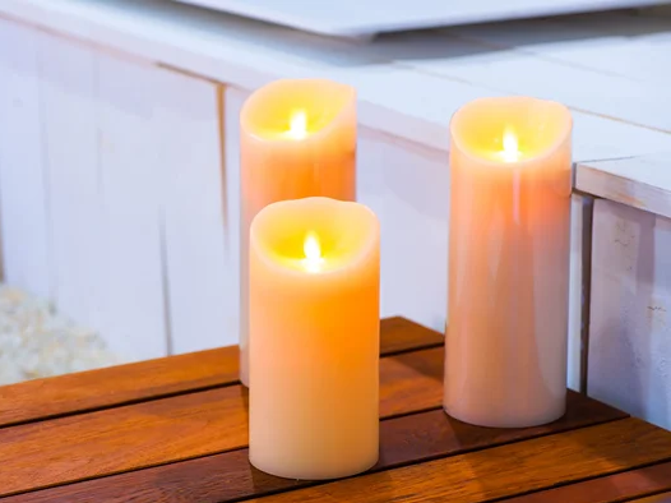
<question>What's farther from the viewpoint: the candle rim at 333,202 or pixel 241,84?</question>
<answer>pixel 241,84</answer>
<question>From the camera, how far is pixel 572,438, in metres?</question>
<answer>approx. 1.253 metres</answer>
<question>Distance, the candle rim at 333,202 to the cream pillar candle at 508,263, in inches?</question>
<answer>approx. 5.2 inches</answer>
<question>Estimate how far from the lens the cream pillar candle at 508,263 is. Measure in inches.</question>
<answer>approx. 49.1 inches</answer>
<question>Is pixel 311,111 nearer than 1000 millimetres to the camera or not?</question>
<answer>no</answer>
